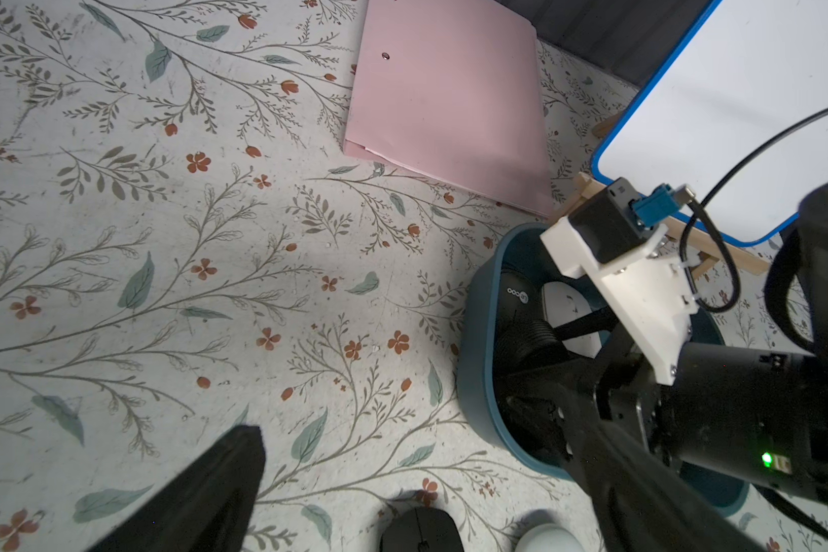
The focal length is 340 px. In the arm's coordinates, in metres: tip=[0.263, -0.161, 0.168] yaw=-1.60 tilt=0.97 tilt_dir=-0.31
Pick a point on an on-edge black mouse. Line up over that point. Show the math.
On-edge black mouse: pixel (424, 529)
Going straight down, the gripper lands at: (330, 430)
Error right in the picture ≈ 0.060 m
Error up in the picture ≈ -0.051 m
Picture right, in the arm's axes = (cos(yaw), sin(yaw)) = (cos(-1.60), sin(-1.60)) = (-0.029, -1.000)
Picture up, in the arm's axes = (-sin(yaw), cos(yaw)) = (1.000, -0.029)
Move = error right · picture right + error up · picture up = 0.060 · (-0.029, -1.000) + (-0.051) · (1.000, -0.029) = (-0.053, -0.059) m
Goal = tip + move = (0.263, -0.161) + (-0.053, -0.059) = (0.210, -0.220) m
Distance to move = √((-0.053)² + (-0.059)²) = 0.079 m
Lined up before the move (within 0.02 m)? 0.079 ≥ 0.02, so no
